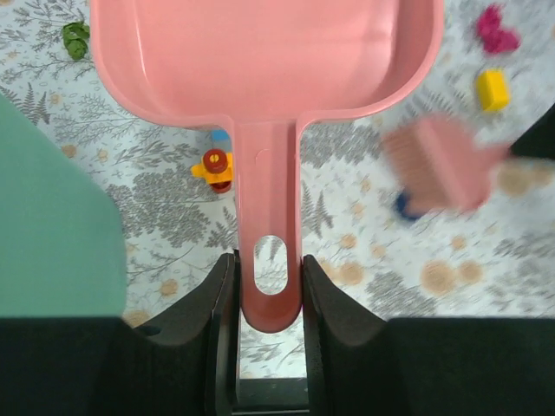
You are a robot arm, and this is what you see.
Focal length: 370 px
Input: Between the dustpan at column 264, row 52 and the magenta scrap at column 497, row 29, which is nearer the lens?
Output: the dustpan
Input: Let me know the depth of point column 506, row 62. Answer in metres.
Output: 0.538 m
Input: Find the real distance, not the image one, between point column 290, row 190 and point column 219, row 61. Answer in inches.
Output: 2.9 in
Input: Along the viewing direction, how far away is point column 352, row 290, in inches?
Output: 17.3 in
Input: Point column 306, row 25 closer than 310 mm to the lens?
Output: yes
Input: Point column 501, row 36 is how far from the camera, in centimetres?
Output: 52.8 cm
